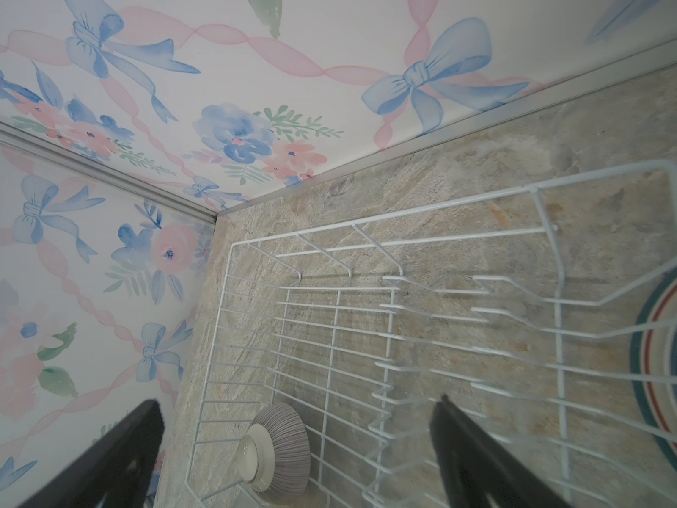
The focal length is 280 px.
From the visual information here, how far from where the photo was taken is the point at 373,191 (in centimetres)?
44.2

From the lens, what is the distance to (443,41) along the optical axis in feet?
1.016

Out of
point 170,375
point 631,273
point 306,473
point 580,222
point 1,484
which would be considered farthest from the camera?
point 170,375

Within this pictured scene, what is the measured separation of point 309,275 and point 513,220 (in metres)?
0.288

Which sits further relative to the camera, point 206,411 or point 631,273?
point 206,411

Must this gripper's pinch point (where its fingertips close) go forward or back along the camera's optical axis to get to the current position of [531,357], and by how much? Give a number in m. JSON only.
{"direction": "forward", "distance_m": 0.185}

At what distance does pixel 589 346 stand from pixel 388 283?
187 millimetres

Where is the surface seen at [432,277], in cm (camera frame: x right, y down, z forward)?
(10.6, 2.6, 35.2)

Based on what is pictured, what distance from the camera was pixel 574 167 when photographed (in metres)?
0.297

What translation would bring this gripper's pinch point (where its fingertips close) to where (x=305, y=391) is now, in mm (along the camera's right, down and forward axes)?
(-36, 143, 332)

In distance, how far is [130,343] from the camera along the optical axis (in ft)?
2.176

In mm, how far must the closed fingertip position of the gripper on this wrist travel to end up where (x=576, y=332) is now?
252

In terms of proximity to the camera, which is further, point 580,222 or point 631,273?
point 580,222

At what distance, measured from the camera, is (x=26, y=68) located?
1.212ft

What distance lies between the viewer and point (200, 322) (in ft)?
2.289

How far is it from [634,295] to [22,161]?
974 mm

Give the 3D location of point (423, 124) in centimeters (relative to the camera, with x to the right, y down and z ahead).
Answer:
(11.4, -16.8, 41.8)

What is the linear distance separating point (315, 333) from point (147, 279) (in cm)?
54.9

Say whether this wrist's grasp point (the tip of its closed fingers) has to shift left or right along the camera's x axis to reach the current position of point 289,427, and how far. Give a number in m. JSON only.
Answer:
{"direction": "left", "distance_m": 0.050}

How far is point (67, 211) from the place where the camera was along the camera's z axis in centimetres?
57.9

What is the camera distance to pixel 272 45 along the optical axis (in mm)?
322

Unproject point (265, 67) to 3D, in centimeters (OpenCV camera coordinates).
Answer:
(-9.3, -22.0, 35.0)

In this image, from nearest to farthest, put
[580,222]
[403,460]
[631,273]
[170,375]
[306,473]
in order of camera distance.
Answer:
1. [631,273]
2. [580,222]
3. [403,460]
4. [306,473]
5. [170,375]

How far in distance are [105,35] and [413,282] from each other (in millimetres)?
479

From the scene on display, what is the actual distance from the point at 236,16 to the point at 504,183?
0.331m

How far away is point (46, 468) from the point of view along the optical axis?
1.715 feet

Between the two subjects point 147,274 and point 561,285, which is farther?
point 147,274
